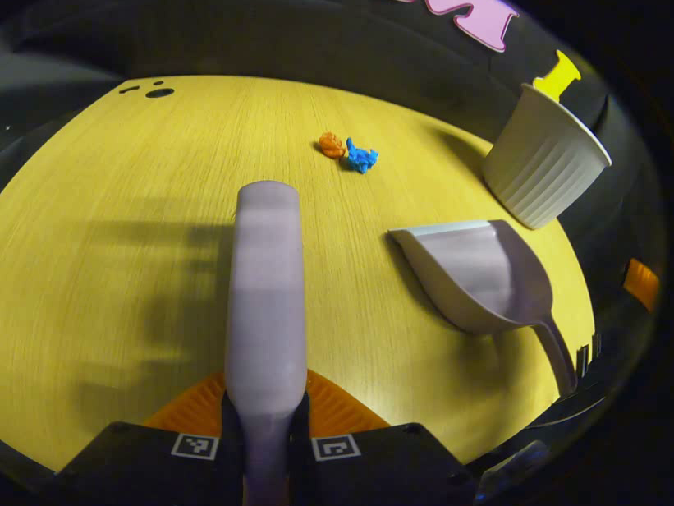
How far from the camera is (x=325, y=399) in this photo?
4.07 inches

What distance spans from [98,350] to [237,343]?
0.111 m

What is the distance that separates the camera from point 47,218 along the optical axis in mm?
128

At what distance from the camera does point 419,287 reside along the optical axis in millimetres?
235

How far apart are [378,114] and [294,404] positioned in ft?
1.792

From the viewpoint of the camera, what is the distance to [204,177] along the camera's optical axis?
22.1 centimetres

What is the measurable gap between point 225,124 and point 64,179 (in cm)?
22.2

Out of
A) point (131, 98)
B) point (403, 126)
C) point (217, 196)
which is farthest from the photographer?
point (403, 126)

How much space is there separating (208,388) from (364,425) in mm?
74

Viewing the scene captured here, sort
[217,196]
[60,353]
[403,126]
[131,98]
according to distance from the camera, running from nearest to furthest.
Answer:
1. [60,353]
2. [217,196]
3. [131,98]
4. [403,126]

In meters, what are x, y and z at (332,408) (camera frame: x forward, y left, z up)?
(0.097, -0.003, -0.076)

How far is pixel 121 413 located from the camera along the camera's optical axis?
0.295ft

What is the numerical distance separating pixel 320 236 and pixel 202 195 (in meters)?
0.115

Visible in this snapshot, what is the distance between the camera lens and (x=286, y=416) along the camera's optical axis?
0.295 ft

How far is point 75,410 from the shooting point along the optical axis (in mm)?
72

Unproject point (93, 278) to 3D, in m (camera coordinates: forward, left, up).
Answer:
(0.128, 0.172, -0.022)

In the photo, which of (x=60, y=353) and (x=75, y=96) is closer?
(x=60, y=353)

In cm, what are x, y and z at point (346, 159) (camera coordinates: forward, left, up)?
(31.1, -1.7, 13.0)

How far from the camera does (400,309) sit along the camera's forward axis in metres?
0.213

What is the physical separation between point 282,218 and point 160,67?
59.0 centimetres

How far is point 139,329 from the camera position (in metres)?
0.127

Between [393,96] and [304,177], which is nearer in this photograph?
[304,177]

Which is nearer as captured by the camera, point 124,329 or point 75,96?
point 124,329
